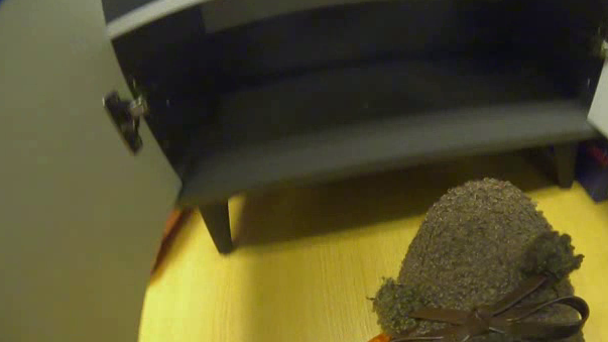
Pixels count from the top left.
between the yellow wooden floor located at x=247, y=318 and the point at x=363, y=230 which is further from camera

the point at x=363, y=230

Which of these is closer to the viewer: the point at x=342, y=206 or the shoe cabinet located at x=358, y=136?

the shoe cabinet located at x=358, y=136

nearer the camera? the point at x=294, y=52 or the point at x=183, y=173

the point at x=183, y=173

Check whether the distance from the camera to the point at x=359, y=219 is below 86 cm.

yes

